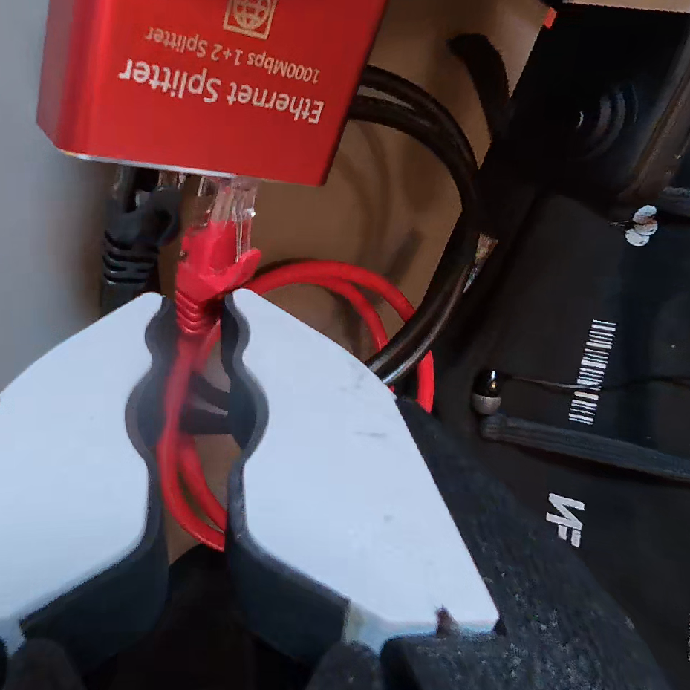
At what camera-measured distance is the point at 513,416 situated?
0.311 meters

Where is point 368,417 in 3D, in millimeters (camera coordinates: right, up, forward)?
(2, -11, 95)

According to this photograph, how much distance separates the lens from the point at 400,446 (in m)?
0.091

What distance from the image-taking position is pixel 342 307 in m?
0.260

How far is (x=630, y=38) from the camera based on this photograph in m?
0.178

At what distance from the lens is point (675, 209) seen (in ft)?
1.000

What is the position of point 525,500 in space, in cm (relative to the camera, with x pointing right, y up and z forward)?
(8.0, -7.4, 31.5)

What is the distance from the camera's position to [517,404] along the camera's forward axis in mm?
311

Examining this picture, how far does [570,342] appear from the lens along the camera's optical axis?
31.1 cm

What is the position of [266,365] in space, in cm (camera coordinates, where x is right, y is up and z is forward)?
(-1.4, -0.4, 10.1)

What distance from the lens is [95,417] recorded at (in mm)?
84

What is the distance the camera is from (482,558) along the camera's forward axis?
0.077 metres
